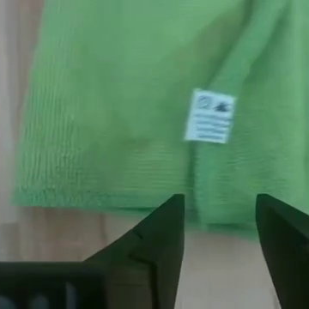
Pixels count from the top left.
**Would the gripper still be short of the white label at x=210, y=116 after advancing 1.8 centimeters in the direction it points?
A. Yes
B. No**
A.

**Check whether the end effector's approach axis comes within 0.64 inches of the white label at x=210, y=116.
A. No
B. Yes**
A.

